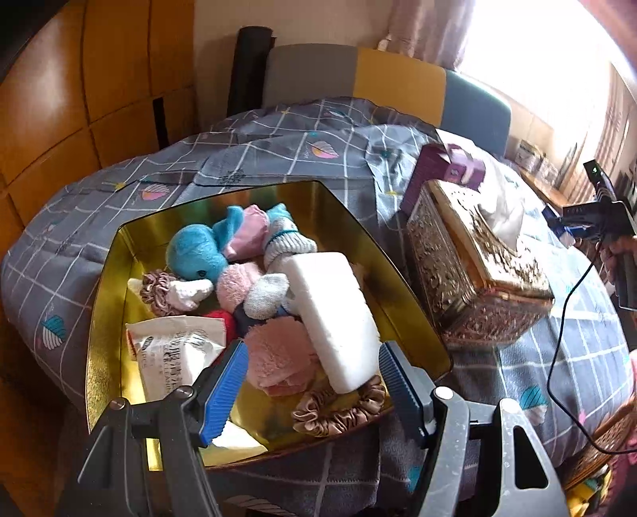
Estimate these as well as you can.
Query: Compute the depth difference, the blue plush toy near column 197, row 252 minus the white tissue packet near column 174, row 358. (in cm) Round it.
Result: 6 cm
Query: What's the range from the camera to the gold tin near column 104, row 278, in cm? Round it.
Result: 18 cm
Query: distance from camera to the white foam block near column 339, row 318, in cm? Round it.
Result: 16 cm
